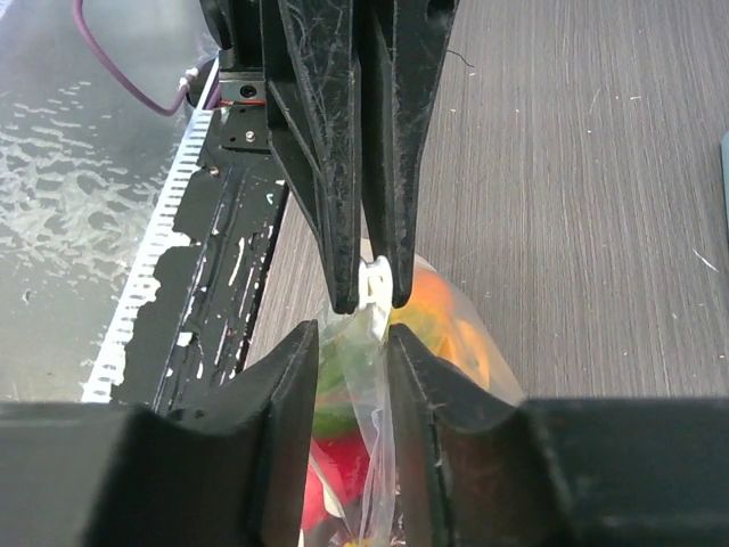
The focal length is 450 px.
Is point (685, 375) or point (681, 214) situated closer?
point (685, 375)

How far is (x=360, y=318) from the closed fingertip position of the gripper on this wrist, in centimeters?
1.3

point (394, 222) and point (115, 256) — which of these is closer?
point (394, 222)

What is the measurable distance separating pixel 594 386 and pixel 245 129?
407mm

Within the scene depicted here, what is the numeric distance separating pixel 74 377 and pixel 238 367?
5.74 inches

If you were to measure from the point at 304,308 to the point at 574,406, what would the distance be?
363 mm

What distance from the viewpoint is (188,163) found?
47.1 cm

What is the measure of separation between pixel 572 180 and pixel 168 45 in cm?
50.6

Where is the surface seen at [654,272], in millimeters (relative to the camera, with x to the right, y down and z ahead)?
(251, -5, 375)

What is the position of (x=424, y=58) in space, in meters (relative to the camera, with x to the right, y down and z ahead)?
(0.017, -0.056, 0.114)

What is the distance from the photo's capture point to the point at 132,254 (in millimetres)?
430

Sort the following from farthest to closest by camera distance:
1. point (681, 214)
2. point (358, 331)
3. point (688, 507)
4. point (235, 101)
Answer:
point (235, 101) > point (681, 214) > point (358, 331) > point (688, 507)

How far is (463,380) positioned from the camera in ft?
0.31

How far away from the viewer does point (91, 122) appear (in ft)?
1.68

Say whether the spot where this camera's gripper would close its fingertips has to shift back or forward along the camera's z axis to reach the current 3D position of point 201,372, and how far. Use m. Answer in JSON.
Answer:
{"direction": "forward", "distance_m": 0.227}

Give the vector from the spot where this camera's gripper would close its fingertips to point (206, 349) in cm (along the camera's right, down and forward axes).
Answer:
(-12.9, 4.3, 23.5)

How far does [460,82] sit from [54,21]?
54.9 centimetres

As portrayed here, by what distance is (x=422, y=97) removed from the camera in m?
0.12

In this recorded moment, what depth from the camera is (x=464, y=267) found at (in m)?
0.39

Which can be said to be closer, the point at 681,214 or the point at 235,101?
the point at 681,214

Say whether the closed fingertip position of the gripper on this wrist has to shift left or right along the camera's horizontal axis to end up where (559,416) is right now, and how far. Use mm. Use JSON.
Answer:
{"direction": "right", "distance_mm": 18}

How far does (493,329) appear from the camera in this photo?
14.50 inches

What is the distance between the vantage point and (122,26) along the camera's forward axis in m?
0.58

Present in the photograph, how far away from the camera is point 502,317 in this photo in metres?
0.37

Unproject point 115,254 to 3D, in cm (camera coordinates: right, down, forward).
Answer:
(-23.6, -2.3, 43.2)

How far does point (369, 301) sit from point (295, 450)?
51mm

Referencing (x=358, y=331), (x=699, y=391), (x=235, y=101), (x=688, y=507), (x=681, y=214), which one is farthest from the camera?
(x=235, y=101)
